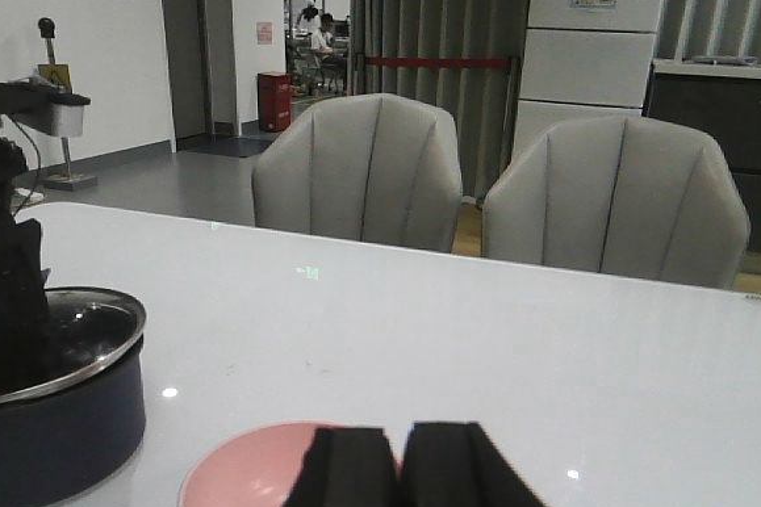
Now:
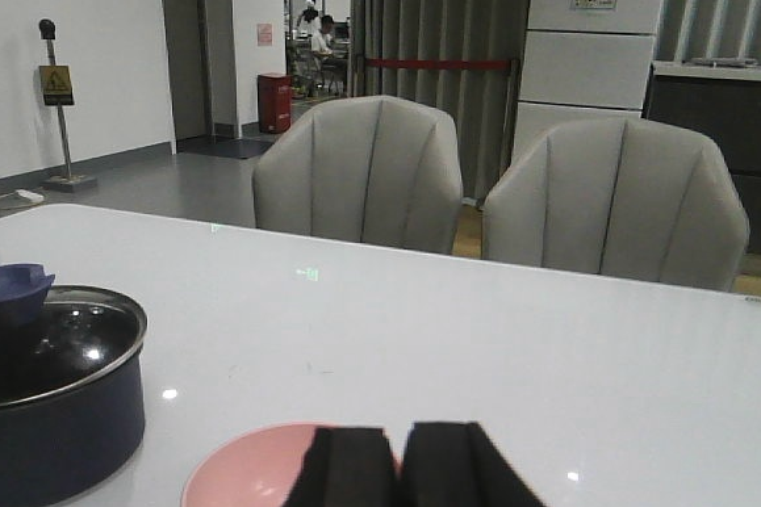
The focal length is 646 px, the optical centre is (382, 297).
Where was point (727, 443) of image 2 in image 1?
[728, 441]
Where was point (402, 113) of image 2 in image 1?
[402, 111]
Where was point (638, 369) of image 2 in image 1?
[638, 368]
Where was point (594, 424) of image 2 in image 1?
[594, 423]
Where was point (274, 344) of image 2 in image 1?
[273, 343]
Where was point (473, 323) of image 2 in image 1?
[473, 322]
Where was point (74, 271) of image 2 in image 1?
[74, 270]
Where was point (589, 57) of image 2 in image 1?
[589, 55]
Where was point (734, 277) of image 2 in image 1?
[734, 275]
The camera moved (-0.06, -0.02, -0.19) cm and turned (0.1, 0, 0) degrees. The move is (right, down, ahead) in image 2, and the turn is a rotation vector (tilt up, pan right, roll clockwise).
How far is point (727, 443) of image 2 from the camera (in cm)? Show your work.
Match in image 1: (728, 441)
Lens distortion: small
Without the rotation = (728, 441) rotated by (-0.1, 0, 0) degrees = (728, 442)
Shift in x = 728 − 727 = 1 px, too small to triangulate
Depth by eye ≈ 54.9 cm
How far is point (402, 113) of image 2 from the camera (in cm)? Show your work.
Match in image 1: (402, 111)
Lens distortion: small
Without the rotation = (402, 111) rotated by (-0.1, 0, 0) degrees = (402, 112)
Shift in y = 112 − 113 = -1 px, too small to triangulate
Depth by eye ≈ 146.2 cm
